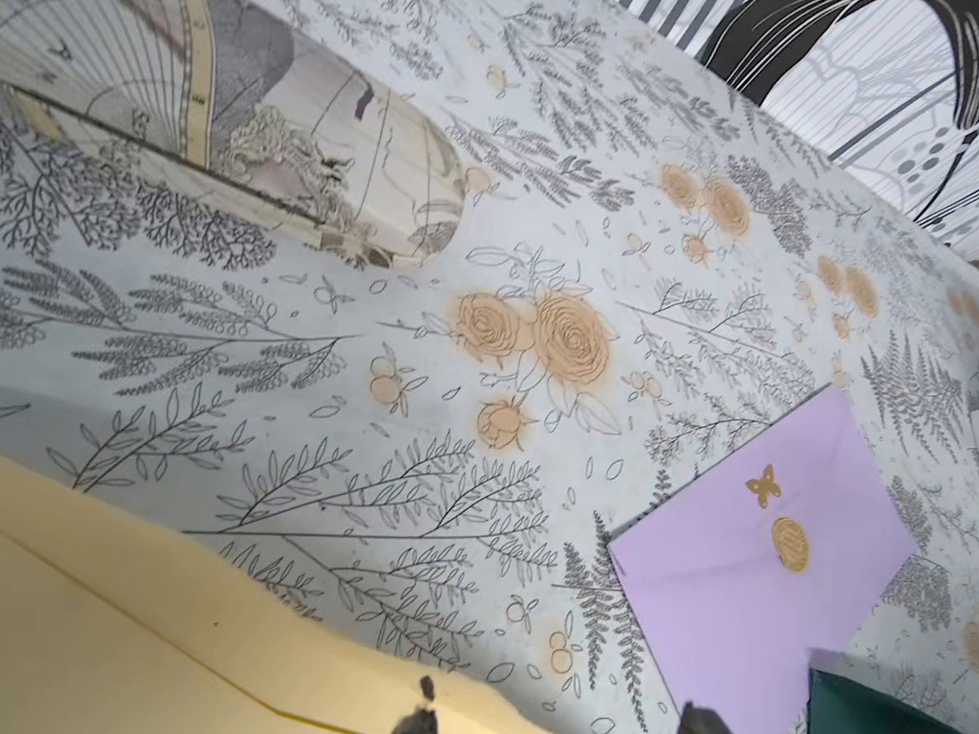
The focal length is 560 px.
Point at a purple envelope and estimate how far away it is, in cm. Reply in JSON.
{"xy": [753, 590], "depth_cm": 26.0}
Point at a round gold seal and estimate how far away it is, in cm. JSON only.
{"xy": [792, 545], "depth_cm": 28.9}
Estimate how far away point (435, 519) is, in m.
0.19
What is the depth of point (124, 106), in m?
0.14
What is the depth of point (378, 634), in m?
0.17
